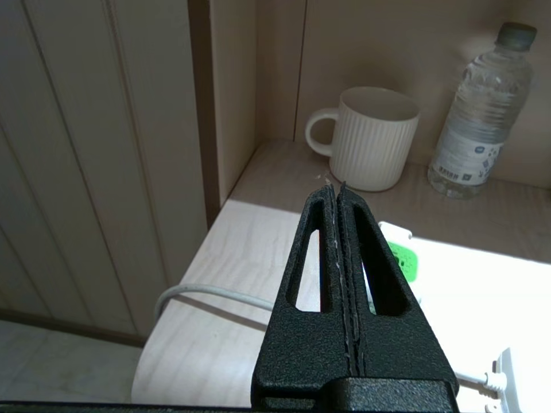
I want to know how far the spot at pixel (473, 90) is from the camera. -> 14.4 in or so.
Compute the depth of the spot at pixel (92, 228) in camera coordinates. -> Roughly 30.6 in.
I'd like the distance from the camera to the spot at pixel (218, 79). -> I'd say 12.6 in.
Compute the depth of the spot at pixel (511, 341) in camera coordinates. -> About 11.3 in from the camera.
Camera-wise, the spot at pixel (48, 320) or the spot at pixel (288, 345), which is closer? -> The closer one is the spot at pixel (288, 345).
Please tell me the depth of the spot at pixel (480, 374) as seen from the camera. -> 10.1 in from the camera.
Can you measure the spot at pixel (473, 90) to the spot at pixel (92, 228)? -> Roughly 28.3 in in a straight line.
